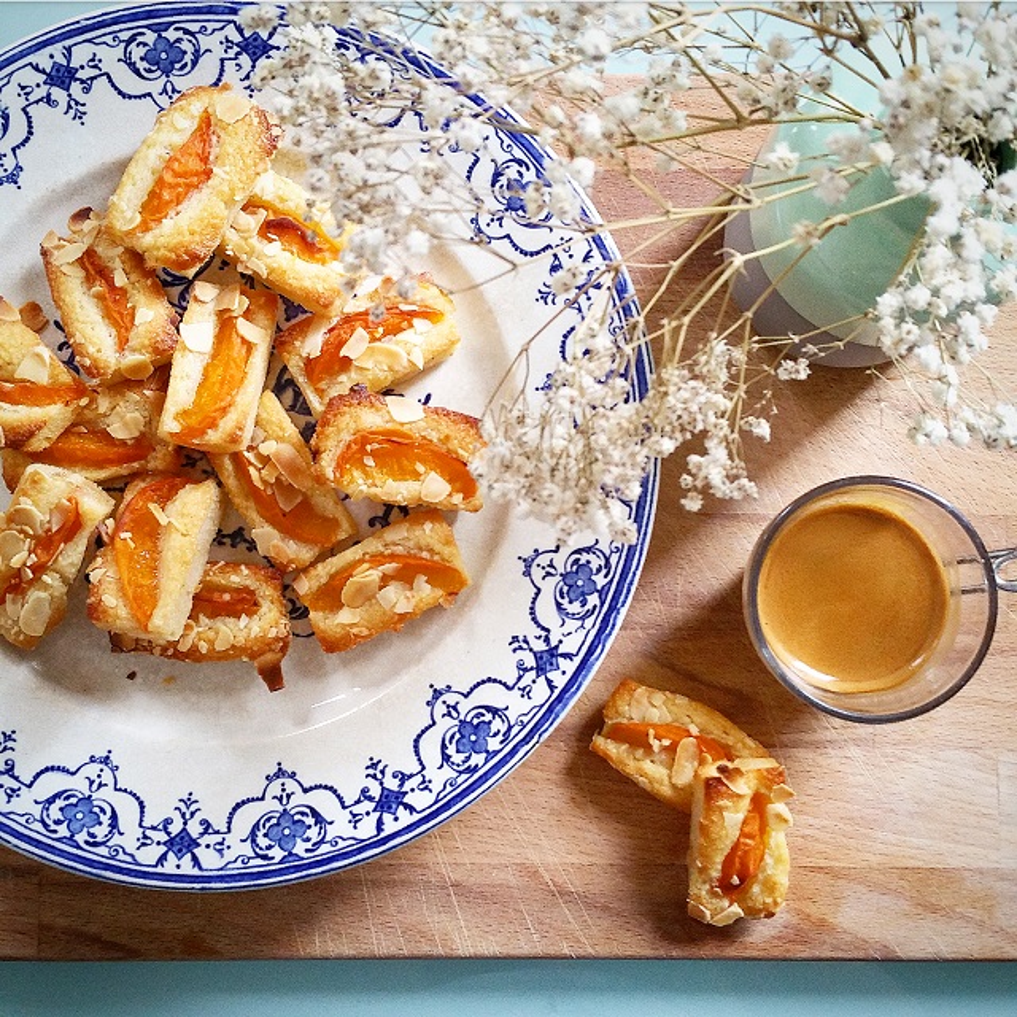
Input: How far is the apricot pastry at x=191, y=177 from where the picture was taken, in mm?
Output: Approximately 453mm.
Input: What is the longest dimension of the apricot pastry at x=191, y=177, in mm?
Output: Approximately 51mm.
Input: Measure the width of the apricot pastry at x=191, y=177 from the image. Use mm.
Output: Approximately 31mm.
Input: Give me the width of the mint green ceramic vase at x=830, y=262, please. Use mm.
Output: Approximately 61mm.
